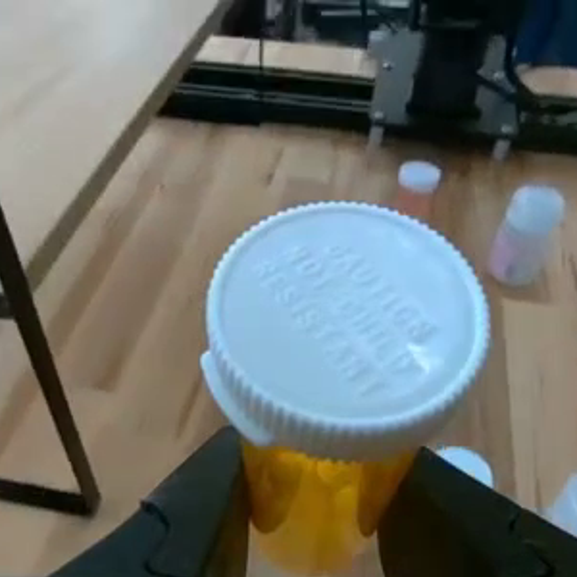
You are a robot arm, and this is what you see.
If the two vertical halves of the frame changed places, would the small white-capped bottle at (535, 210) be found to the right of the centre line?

No.

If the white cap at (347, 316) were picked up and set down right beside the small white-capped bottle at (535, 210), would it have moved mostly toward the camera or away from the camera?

Away from the camera.

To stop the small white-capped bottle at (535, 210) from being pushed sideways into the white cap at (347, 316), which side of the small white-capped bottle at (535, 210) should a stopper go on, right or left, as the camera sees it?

Left.

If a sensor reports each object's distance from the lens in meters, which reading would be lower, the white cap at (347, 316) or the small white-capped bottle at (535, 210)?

The white cap.

